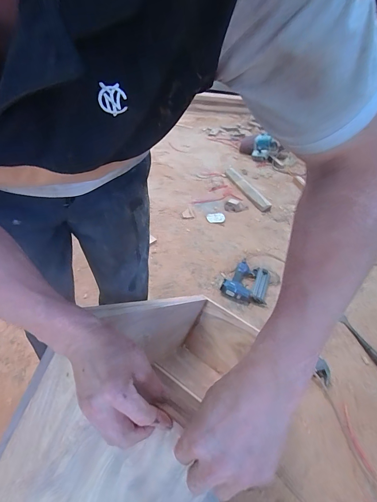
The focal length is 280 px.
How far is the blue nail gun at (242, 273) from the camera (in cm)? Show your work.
Edges: (221, 284), (265, 303)
Actual size ~ 23.2 cm
Apparent size = sqrt((265 - 221)**2 + (303 - 284)**2) = 48 px
Depth = focal length * actual size / apparent size = 280 * 23.2 / 48 = 135.3 cm
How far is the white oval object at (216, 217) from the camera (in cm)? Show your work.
Edges: (206, 218), (225, 218)
Actual size ~ 12.5 cm
Apparent size = 225 - 206 = 19 px
Depth = focal length * actual size / apparent size = 280 * 12.5 / 19 = 184.2 cm
